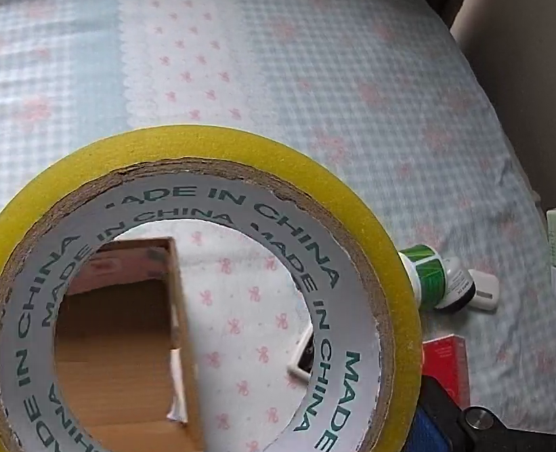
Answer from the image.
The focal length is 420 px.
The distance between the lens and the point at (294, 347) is 16.0 inches.
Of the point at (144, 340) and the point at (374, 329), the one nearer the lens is the point at (374, 329).
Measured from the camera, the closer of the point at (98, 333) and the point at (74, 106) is the point at (98, 333).
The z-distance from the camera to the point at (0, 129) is 16.3 inches.
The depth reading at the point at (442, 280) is 16.2 inches.
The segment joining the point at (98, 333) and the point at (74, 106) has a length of 10.9 inches.
